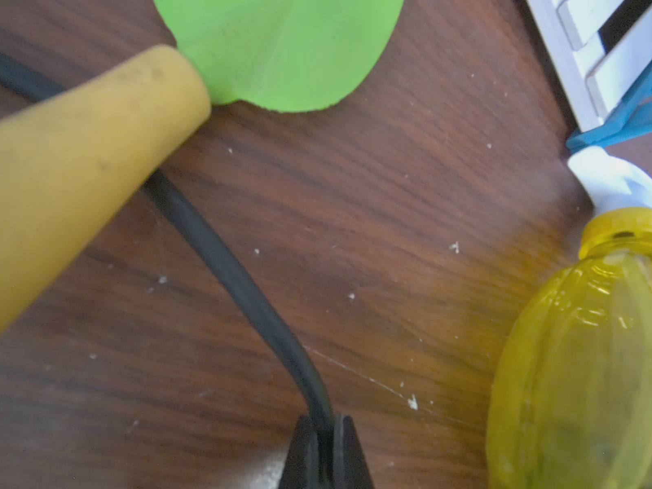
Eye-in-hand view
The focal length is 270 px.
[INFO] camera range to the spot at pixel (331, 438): 3 inches
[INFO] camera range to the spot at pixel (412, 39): 5 inches
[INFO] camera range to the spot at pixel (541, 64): 6 inches
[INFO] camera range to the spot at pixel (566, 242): 6 inches
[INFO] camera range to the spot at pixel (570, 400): 4 inches
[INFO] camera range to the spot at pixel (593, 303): 4 inches
